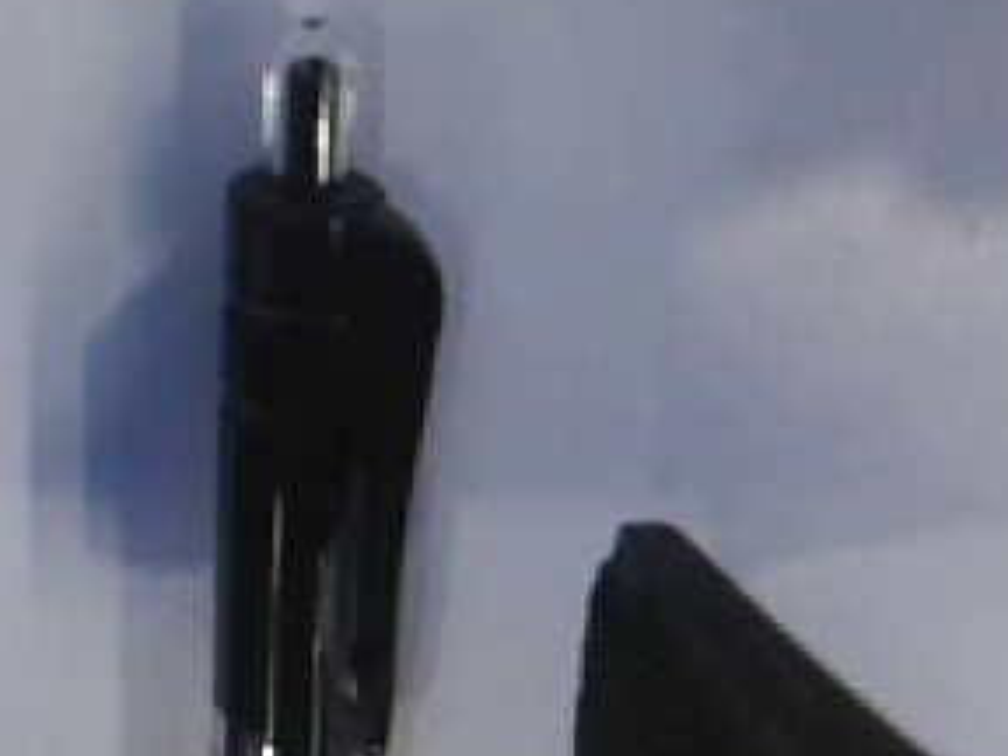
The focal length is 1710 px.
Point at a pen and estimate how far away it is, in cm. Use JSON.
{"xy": [330, 278], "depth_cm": 12.0}
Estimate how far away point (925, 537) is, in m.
0.136
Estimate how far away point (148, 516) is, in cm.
13.7
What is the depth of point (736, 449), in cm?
13.4
